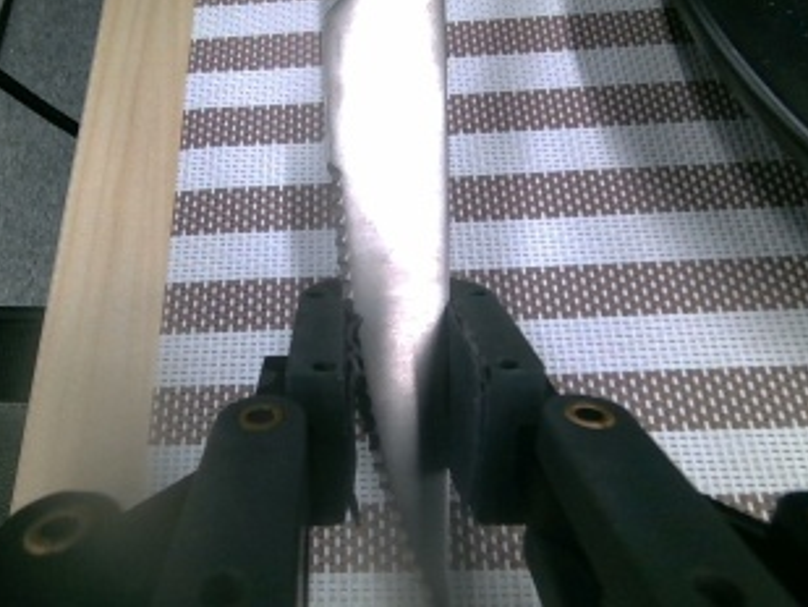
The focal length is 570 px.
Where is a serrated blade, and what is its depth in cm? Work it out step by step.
Pixel: (385, 22)
Opposite edges: (347, 292), (444, 290)
Size in pixels = √((444 − 347)² + (292 − 290)²) = 97 px
Real size ≈ 1.6 cm
Depth = focal length × real size / size in pixels = 570 × 1.6 / 97 = 9.4 cm
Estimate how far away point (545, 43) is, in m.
0.139
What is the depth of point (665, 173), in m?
0.124
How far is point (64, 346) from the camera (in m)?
0.119
